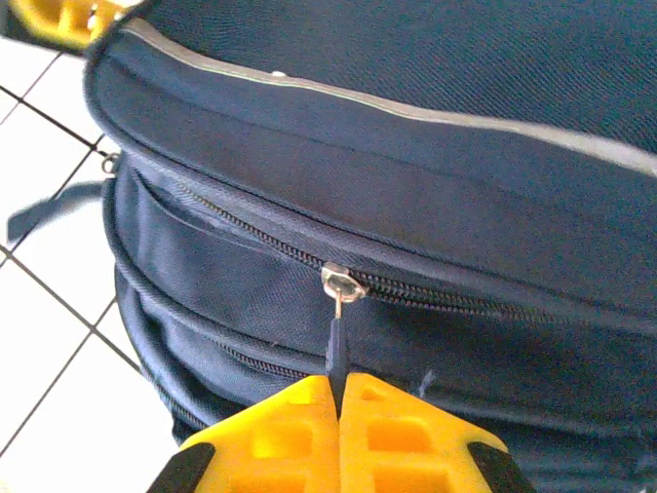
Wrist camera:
The estimated depth of the bag @ <411, 62> from the camera is 15.9 centimetres.
From where the picture was taken, the spot at <92, 308> is about 27.0 centimetres away.
Of the spot at <418, 135> and the spot at <18, 446>, the camera is closer to the spot at <418, 135>.
The spot at <167, 444> is at a depth of 23.3 centimetres.
The range offset of the spot at <89, 394> beyond the spot at <248, 201> is 12.5 centimetres.
